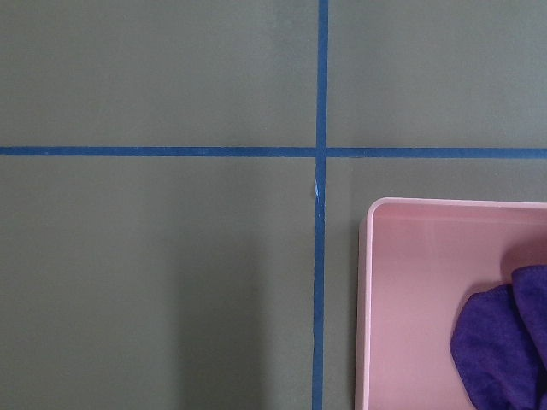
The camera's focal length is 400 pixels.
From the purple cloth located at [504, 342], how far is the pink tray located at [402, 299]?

Approx. 93 mm.

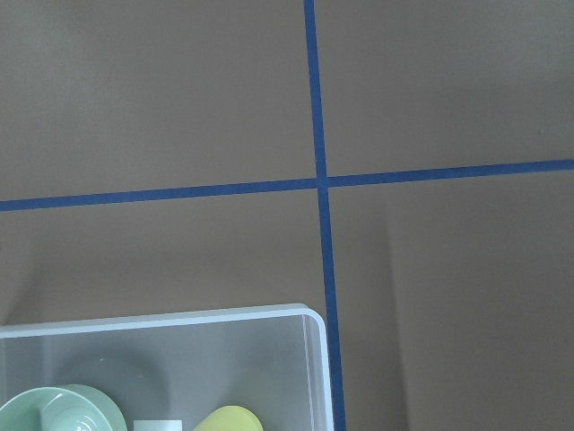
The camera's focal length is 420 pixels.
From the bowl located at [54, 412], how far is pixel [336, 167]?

Approx. 351 mm.

